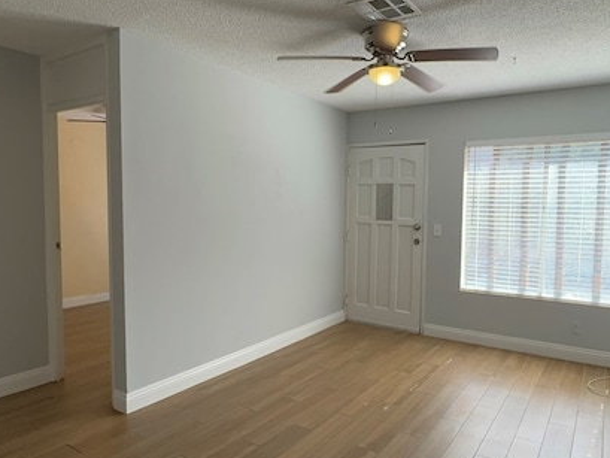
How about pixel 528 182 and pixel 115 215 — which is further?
pixel 528 182

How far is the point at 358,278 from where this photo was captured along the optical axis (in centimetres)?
518

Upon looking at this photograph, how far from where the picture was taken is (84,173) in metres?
6.29

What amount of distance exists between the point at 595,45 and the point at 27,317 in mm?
4410

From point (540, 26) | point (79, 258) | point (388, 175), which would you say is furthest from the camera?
point (79, 258)

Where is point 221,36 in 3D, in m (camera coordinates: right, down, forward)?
(-0.52, -1.23, 2.90)

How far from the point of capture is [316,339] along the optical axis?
15.0ft

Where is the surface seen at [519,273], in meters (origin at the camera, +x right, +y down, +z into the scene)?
(2.07, 0.43, 4.11)

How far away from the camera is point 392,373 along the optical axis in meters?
3.62

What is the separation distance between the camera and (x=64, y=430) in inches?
110

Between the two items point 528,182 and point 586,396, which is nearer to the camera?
point 586,396

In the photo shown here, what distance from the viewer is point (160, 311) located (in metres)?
3.20

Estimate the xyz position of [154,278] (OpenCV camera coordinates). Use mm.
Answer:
(-1030, 342, 3146)

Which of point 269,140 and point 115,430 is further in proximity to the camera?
point 269,140

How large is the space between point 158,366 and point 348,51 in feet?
8.41

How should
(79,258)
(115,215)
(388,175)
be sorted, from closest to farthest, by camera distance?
(115,215), (388,175), (79,258)

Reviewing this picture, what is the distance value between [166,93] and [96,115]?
275cm

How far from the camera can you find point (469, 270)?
4.40m

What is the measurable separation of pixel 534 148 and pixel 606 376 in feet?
6.79

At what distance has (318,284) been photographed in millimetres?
4876

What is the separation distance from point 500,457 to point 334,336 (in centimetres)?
242

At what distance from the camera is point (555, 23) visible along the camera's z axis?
2.46m

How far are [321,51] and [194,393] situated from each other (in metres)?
2.63
